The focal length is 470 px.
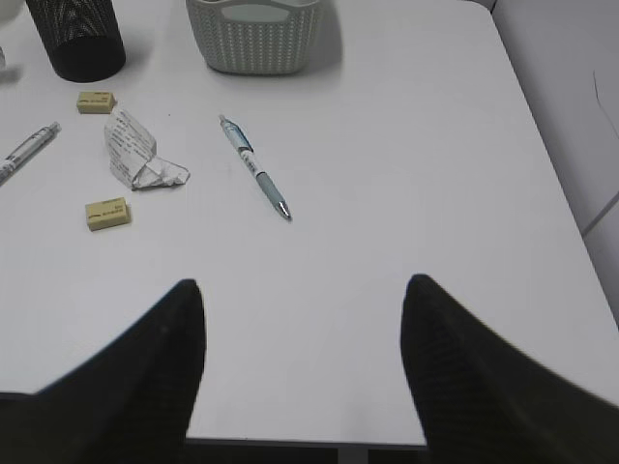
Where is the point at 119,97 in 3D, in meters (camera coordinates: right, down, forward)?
(-0.203, -0.123, 0.504)

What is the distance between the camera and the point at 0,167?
421 mm

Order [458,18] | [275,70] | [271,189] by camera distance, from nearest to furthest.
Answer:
[271,189] → [275,70] → [458,18]

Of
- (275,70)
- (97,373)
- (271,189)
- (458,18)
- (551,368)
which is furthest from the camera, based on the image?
(458,18)

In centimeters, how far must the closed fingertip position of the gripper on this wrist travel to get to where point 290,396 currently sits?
23.1

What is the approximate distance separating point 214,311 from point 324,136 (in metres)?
0.22

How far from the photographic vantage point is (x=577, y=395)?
2.81 inches

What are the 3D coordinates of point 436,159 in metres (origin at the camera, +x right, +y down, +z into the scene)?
(0.126, -0.055, 0.479)

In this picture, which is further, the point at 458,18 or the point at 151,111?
the point at 458,18

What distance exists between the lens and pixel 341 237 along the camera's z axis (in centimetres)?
41.2

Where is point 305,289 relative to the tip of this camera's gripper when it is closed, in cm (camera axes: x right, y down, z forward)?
(-0.4, 3.5, 25.8)

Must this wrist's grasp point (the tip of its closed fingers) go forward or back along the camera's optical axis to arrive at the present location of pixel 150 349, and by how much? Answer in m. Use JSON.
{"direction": "back", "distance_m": 0.037}

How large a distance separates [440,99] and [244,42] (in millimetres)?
225

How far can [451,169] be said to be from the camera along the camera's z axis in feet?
1.55

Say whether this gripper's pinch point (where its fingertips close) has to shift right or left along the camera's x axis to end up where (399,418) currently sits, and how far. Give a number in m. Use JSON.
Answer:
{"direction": "right", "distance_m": 0.061}

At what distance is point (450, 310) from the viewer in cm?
9.9

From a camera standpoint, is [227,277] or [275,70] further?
[275,70]

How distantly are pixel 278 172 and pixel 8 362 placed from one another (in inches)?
10.18

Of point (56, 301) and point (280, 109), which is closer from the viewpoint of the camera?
point (56, 301)

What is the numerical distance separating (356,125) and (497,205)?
0.16 meters

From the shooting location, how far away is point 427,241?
0.42 meters

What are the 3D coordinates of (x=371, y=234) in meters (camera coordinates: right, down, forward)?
(0.053, 0.018, 0.417)

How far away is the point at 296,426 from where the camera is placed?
0.32m

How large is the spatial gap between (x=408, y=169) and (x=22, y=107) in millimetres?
392

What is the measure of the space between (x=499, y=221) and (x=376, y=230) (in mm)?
115

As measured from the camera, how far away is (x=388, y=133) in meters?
0.50

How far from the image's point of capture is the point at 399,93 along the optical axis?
1.775 ft
